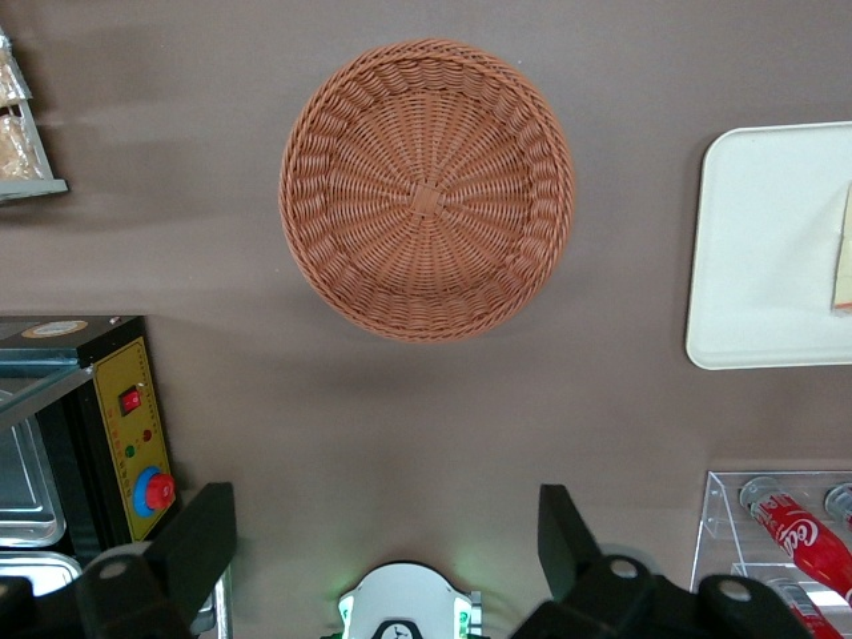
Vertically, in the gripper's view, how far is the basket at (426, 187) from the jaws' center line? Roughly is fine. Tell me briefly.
About 13 centimeters up.
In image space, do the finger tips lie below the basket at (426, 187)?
Yes.
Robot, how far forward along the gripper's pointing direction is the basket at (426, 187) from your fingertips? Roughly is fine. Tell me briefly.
Around 41 centimeters to go.
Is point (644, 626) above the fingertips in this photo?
No.
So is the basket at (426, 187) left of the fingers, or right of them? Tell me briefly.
Confirmed: right.
